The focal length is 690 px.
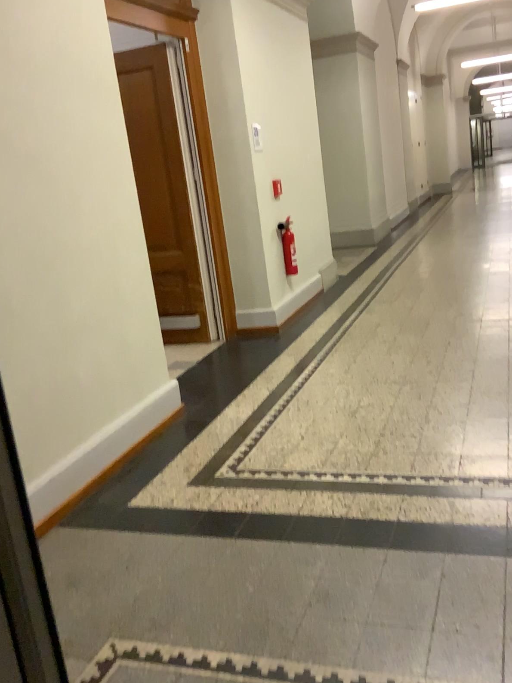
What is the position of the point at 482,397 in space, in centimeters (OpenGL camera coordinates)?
(127, -31, -385)

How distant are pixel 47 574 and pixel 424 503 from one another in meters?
1.49

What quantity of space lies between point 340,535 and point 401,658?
718 millimetres

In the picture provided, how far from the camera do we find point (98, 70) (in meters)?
3.51

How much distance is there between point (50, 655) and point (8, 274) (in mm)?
1677

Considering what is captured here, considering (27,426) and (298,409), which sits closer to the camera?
(27,426)

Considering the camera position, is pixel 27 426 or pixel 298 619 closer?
pixel 298 619

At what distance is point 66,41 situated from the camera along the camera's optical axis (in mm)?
3271

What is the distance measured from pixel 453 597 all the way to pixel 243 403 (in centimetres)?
224

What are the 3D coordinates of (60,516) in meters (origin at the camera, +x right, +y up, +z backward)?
(-0.86, -0.76, -3.07)

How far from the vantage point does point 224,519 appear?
2912 mm

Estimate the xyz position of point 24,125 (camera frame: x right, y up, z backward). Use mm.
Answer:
(-998, 928, -2950)

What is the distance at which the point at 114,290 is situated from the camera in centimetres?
361

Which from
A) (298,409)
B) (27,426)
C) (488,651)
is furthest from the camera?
(298,409)

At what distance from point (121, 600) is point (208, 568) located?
33 cm

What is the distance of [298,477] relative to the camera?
10.4 feet

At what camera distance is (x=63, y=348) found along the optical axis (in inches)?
125

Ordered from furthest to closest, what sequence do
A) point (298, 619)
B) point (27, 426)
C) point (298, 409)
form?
1. point (298, 409)
2. point (27, 426)
3. point (298, 619)

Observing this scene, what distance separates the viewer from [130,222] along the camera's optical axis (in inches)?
149

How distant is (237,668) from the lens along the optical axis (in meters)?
2.03

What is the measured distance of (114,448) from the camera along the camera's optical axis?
3509 mm

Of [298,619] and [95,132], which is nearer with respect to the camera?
[298,619]

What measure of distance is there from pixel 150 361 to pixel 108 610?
1.74m
